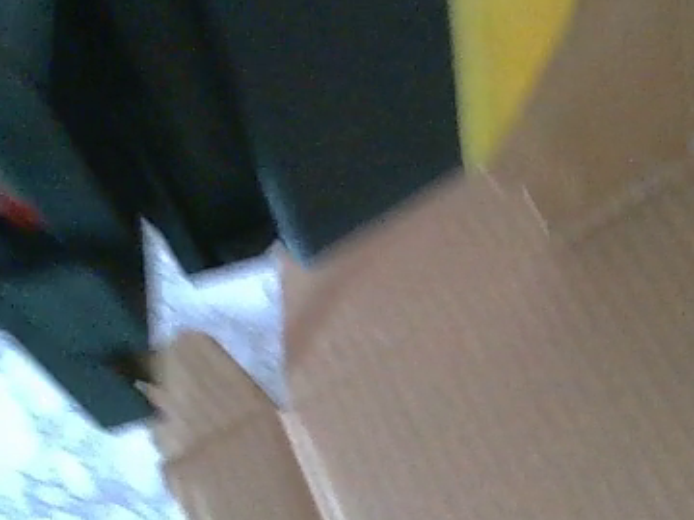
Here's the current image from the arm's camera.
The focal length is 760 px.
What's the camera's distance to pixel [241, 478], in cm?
25.8
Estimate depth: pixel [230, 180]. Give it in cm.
12.8
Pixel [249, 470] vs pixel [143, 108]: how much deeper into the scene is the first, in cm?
14.3
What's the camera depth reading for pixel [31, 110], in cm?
8.5
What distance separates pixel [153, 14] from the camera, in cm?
10.4
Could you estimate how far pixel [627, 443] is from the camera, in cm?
21.0
